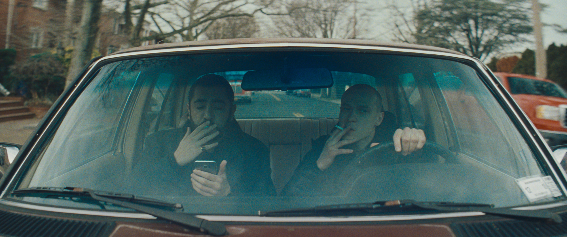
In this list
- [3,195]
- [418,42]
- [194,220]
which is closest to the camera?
[194,220]

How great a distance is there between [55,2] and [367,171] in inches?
393

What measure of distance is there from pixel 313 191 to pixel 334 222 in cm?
33

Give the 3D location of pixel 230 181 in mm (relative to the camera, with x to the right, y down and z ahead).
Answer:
(-223, 268, 1687)

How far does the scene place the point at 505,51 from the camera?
800 inches

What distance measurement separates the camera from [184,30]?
16047 mm

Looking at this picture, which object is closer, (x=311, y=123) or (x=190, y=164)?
(x=190, y=164)

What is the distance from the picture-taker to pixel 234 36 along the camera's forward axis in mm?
27906

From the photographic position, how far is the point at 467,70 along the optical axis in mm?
1664

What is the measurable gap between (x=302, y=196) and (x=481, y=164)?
0.78 metres

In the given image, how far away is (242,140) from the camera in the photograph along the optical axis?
212 centimetres

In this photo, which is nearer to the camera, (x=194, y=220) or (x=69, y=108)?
(x=194, y=220)

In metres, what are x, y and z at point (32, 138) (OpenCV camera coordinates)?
(-0.96, 0.08, 1.51)

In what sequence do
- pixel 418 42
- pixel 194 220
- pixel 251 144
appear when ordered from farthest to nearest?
pixel 418 42 → pixel 251 144 → pixel 194 220

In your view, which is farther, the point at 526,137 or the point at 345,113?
the point at 345,113

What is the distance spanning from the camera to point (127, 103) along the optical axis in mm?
2084

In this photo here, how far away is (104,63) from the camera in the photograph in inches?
67.0

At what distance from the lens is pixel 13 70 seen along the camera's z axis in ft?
56.1

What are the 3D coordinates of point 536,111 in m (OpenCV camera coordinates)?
(4.95, -0.13, 7.77)

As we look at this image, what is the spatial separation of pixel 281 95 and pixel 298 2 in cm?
1645

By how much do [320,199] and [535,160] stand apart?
831 millimetres

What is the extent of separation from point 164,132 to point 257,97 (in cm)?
54

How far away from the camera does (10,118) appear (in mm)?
13891
